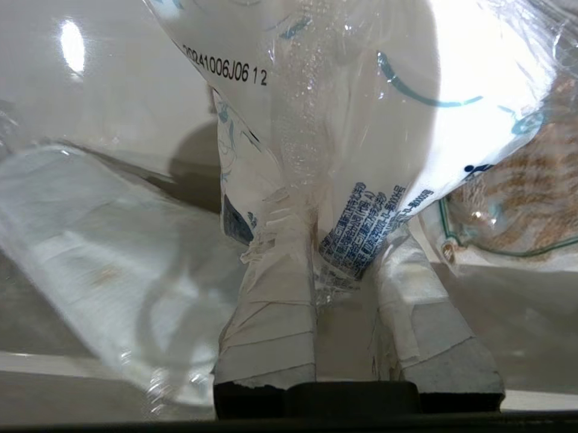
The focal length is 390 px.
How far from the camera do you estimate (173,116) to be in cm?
31.4

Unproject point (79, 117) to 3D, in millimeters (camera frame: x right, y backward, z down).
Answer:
(-173, -322, -82)

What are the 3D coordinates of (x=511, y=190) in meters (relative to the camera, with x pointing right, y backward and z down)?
(0.166, -0.283, -0.019)

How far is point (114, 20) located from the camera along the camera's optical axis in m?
0.289

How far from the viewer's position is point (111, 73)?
305 mm

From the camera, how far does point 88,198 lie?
10.46 inches

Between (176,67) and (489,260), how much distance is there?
0.312 m

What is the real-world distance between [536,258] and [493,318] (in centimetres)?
6.0

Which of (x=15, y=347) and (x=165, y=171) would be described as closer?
(x=15, y=347)

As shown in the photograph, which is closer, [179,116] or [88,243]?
[88,243]

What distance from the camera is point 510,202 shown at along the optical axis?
11.31 inches

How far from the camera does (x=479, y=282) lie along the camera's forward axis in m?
0.344

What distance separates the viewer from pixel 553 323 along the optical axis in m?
0.299

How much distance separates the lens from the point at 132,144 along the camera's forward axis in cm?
32.5

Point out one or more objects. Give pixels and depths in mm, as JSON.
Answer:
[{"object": "green-labelled snack bag", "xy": [571, 180], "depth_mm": 265}]

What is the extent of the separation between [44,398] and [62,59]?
0.803ft

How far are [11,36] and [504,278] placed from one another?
1.504ft

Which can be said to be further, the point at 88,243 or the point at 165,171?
the point at 165,171
